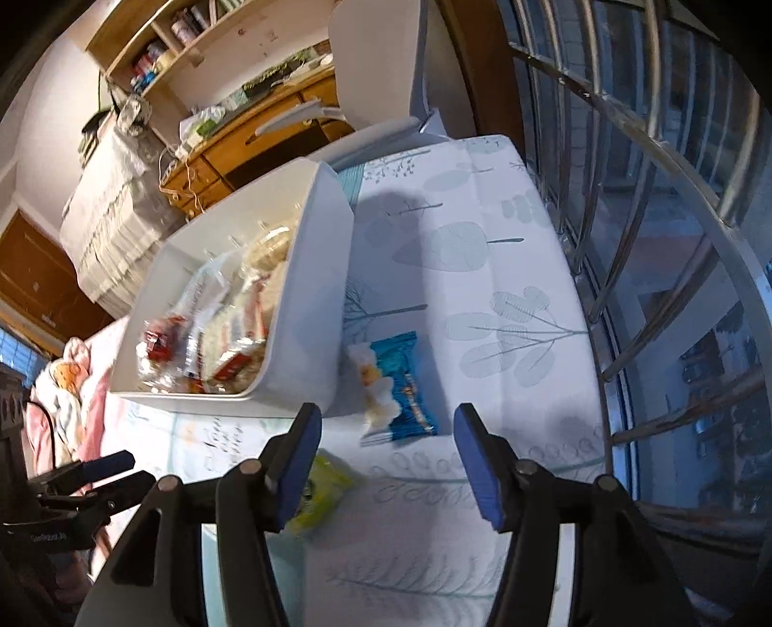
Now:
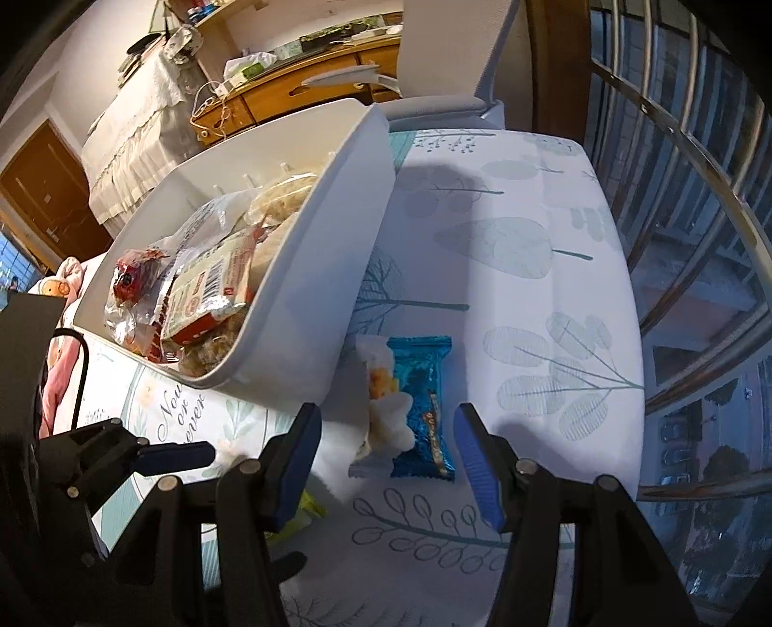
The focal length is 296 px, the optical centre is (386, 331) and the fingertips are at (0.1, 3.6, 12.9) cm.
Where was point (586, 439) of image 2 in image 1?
[540, 383]
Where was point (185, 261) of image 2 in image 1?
[204, 320]
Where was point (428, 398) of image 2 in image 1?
[404, 377]
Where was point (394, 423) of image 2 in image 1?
[383, 399]
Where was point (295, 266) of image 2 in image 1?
[293, 305]
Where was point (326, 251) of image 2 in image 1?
[310, 291]
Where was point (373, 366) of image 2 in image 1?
[362, 365]
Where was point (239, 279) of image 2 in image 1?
[254, 324]
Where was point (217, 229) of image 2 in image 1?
[219, 287]
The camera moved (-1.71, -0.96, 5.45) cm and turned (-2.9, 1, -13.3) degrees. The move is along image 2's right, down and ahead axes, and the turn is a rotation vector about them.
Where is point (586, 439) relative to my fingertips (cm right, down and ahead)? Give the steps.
Same point in image 1: (540, 383)
Lens distortion: too large to triangulate
Estimated depth ≈ 12.1 cm
Right of the camera ≈ 10.5 cm
Down from the camera ≈ 5.7 cm
Offset = (right, down, depth) - fingertips = (10.5, 5.7, 12.1) - (0.1, 3.6, 12.9) = (10.4, 2.1, -0.8) cm
Between the fingers? no
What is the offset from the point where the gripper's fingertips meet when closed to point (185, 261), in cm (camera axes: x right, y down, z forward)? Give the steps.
Same point in image 1: (204, 320)
Lens distortion: too large to triangulate
Estimated depth ≈ 17.2 cm
Right of the camera ≈ -14.4 cm
Down from the camera ≈ -5.0 cm
Offset = (right, down, depth) - fingertips = (-14.4, -5.0, 17.2) - (0.1, 3.6, 12.9) = (-14.5, -8.6, 4.3) cm
Between the fingers? no
